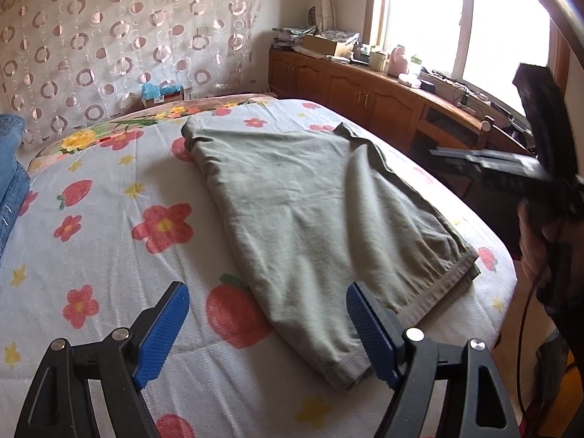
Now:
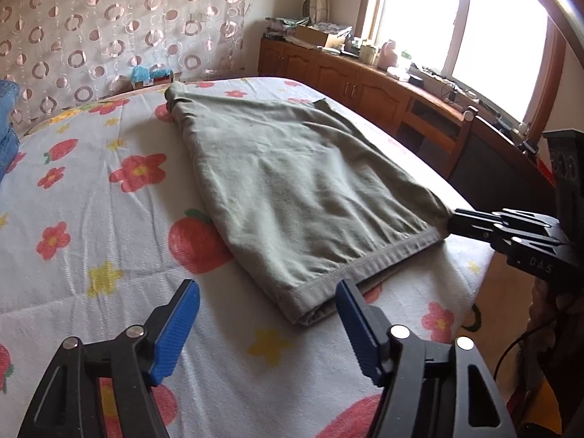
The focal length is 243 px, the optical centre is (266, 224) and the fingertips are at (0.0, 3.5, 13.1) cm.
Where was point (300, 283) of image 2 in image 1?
[343, 356]
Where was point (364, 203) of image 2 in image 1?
[394, 250]
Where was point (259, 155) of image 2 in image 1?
[291, 206]
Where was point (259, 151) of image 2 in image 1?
[291, 200]
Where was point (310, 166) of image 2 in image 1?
[343, 214]
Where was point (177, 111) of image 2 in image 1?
[198, 153]
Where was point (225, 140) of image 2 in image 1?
[256, 192]
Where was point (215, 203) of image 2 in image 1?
[254, 272]
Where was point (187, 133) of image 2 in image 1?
[213, 182]
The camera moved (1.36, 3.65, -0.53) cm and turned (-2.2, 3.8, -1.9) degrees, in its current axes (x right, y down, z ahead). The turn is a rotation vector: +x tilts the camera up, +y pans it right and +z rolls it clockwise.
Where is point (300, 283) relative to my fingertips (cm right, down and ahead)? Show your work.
Same point in image 1: (343, 356)
Lens distortion: too large to triangulate
Depth by eye ≈ 12.1 cm
Right of the camera = (x - centre x) × depth / focal length = (300 - 266) × 12.1 / 243 = 1.7 cm
Down from the camera = (y - centre y) × depth / focal length = (283 - 224) × 12.1 / 243 = 2.9 cm
Offset = (right, down, depth) - fingertips = (1.7, 2.9, 12.1) - (0.0, 3.5, 13.1) = (1.7, -0.6, -1.0) cm
Between the fingers? yes
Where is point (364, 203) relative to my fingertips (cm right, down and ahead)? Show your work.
Same point in image 1: (394, 250)
Lens distortion: too large to triangulate
Depth by eye ≈ 17.3 cm
Right of the camera ≈ 7.4 cm
Down from the camera ≈ -1.6 cm
Offset = (right, down, depth) - fingertips = (7.4, -1.6, 17.3) - (0.0, 3.5, 13.1) = (7.4, -5.1, 4.2) cm
Between the fingers? no
